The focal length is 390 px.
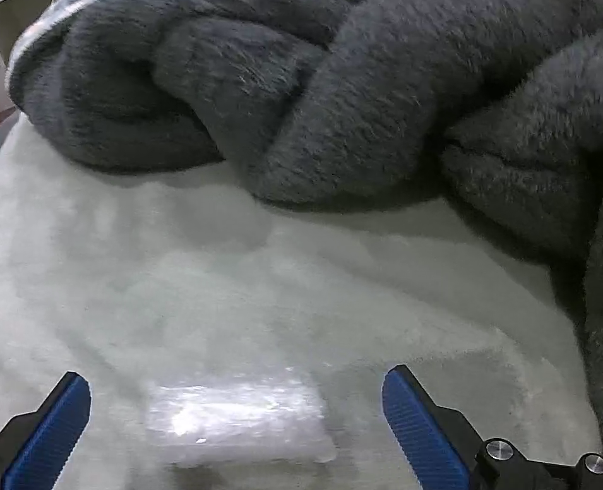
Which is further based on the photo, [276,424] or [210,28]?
[210,28]

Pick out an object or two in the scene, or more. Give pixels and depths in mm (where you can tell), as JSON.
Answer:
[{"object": "crumpled clear plastic wrapper", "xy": [240, 421]}, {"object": "pale bed sheet", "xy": [173, 292], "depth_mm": 188}, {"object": "bunched dark grey fleece blanket", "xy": [426, 77], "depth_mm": 154}]

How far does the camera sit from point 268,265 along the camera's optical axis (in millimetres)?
200

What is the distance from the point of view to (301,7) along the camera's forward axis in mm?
215

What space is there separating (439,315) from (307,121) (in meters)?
0.117

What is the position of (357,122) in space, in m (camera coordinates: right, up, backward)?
(0.028, 0.058, -0.177)

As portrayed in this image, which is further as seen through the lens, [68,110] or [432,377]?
[68,110]

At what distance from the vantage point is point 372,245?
210mm

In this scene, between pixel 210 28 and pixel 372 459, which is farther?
pixel 210 28

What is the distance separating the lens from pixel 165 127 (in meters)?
0.233

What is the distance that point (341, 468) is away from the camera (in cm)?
13.3

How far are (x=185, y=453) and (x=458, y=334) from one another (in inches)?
5.19

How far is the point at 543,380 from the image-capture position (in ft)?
0.510

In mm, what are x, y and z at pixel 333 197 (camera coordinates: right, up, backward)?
(20, 28, -235)

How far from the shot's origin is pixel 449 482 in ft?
0.227

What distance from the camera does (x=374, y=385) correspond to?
6.17 inches

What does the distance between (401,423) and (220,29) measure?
0.664 feet

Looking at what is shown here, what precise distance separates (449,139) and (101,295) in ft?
0.660
